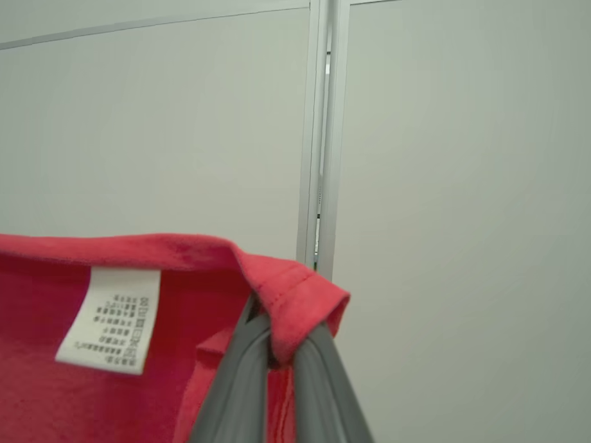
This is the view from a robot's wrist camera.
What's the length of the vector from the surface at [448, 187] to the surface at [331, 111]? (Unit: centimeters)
26.4 cm.
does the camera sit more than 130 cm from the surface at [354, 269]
No.
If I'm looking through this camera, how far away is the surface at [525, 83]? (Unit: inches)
22.6 in.
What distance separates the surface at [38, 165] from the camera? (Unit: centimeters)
80.1 cm.
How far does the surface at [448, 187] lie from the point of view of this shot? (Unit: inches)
23.4 in.
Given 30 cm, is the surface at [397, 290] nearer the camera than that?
No.
